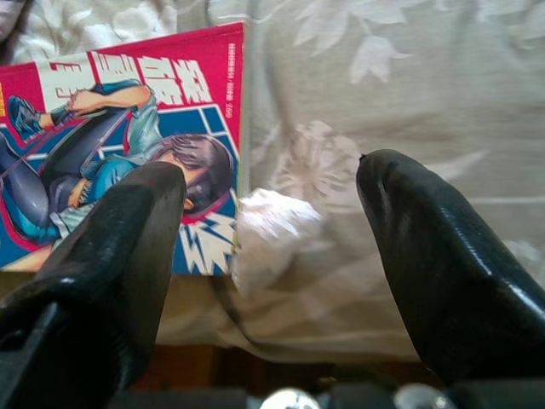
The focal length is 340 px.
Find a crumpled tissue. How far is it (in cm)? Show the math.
Position in the image: (271, 233)
Edges: (229, 270), (297, 199)
Span in the image = √((297 − 229)² + (270 − 199)²) = 98 px
Real span ≈ 5.2 cm
Depth = focal length × real span / span in the image = 340 × 5.2 / 98 = 18.0 cm
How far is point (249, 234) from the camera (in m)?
0.181
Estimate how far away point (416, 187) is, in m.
0.070
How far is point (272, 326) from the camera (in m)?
0.201
